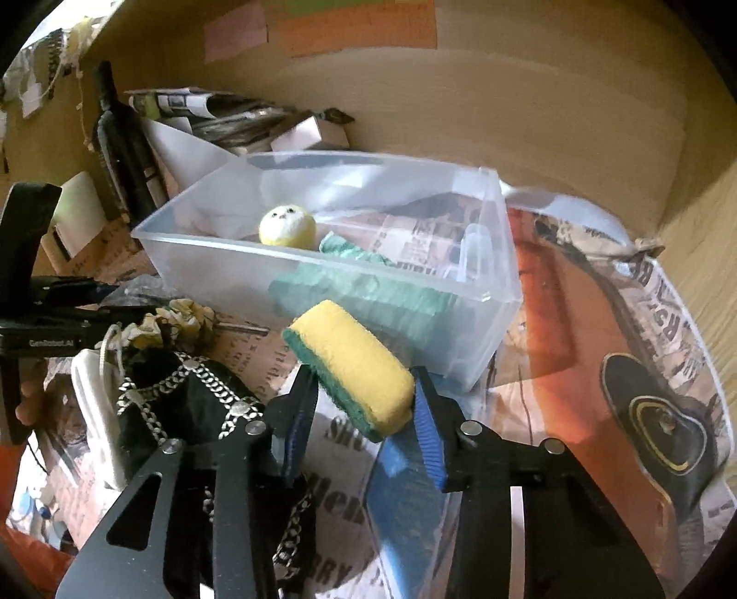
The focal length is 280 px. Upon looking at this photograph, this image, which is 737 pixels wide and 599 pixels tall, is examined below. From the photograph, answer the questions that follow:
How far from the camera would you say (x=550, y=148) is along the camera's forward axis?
23.0 cm

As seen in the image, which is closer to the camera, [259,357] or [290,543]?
[290,543]

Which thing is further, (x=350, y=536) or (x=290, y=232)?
(x=290, y=232)

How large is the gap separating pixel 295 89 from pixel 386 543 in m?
0.468

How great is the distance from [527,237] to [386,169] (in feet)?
0.571

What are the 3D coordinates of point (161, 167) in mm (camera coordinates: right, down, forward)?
(-252, -172, 259)

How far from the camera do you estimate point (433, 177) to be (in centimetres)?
23.8

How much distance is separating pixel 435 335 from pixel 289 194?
0.247 meters

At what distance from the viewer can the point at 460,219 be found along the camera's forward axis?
0.267 metres

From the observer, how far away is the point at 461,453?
6.9 cm

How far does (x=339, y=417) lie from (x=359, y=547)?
0.232 feet

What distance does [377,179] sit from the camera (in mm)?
281

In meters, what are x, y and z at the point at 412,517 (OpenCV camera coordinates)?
(0.023, 0.097, 0.102)

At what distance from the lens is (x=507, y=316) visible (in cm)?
10.5

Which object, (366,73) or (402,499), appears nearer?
(402,499)

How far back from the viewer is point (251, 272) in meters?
0.144

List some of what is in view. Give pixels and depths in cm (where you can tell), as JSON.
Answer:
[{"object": "yellow floral scrunchie", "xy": [180, 318], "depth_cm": 14.5}, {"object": "green cloth", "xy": [350, 251]}, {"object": "dark bottle", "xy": [125, 143]}, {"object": "clear plastic bin", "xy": [484, 295]}, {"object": "yellow plush ball", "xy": [288, 226], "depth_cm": 21.3}]

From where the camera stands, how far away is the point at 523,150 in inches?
9.80
